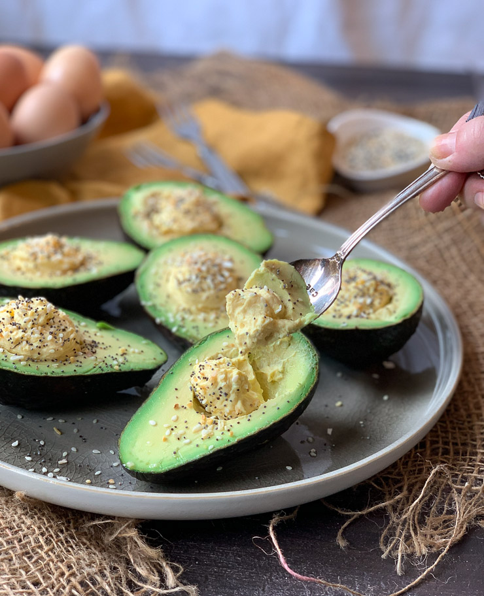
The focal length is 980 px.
(1) If you stretched a string from the avocado half at (187,421) straight to the silver fork at (165,160), how long would it be? Roughly is fine.
Solution: ~35 centimeters
(2) Camera-to-small bowl of seasoning at (380,148) range? Roughly is fine.
Solution: 80 centimeters or so.
(3) In this picture, how far from the camera is the spot at (402,92)? Roughly is fine.
Solution: Looks like 96 centimeters.
